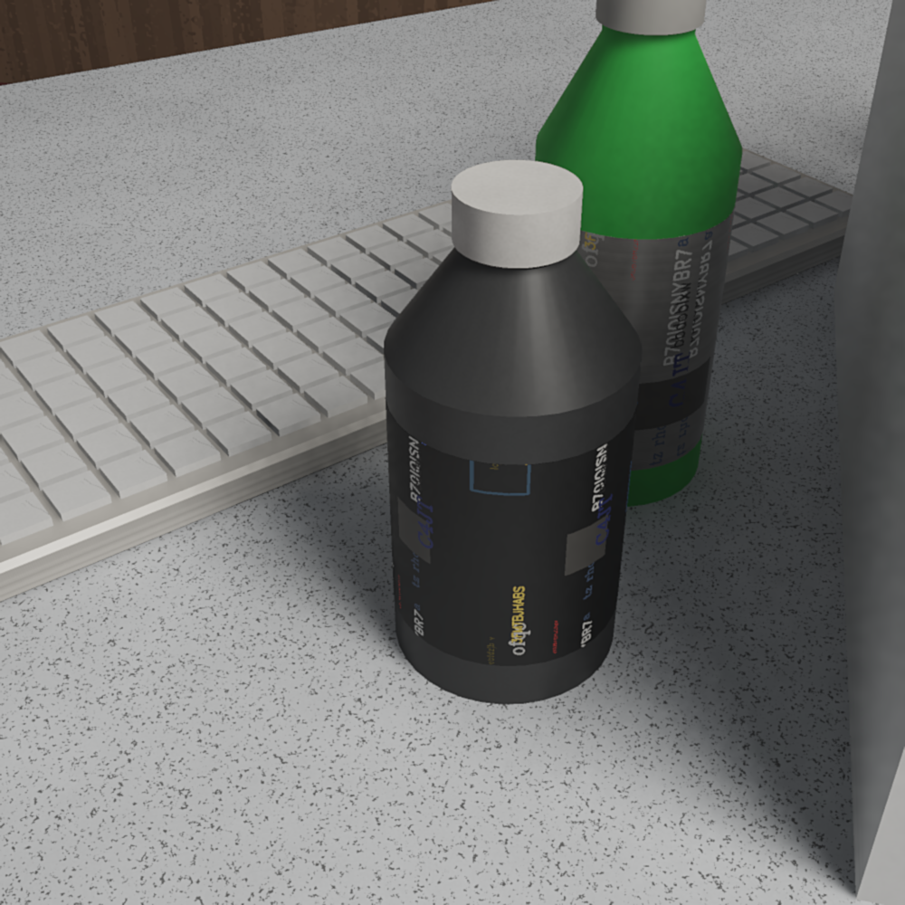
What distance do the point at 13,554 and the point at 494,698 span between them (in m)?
0.150

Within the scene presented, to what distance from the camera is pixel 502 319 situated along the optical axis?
11.05 inches

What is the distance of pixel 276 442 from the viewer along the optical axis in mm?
412

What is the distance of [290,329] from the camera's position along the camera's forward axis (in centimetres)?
47.1

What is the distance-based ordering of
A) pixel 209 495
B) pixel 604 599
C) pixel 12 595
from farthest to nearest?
pixel 209 495 → pixel 12 595 → pixel 604 599

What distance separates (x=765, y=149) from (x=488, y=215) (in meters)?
0.420

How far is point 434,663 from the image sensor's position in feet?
1.109

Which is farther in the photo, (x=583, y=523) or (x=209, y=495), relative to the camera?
(x=209, y=495)

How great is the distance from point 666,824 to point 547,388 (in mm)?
114

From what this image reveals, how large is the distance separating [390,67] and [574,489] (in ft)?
1.705

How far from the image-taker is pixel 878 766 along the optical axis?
0.283 metres

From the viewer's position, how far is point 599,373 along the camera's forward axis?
0.287 m

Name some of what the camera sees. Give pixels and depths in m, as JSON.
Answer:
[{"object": "bottle", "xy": [654, 213], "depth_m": 0.345}]

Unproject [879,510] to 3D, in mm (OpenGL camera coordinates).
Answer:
(114, -16, -329)

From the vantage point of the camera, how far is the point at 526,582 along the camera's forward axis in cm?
31.1

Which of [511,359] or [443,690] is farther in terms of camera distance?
[443,690]

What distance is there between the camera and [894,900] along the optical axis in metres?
0.286

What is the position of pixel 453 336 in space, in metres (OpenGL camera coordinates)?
(0.000, 0.027, -0.285)
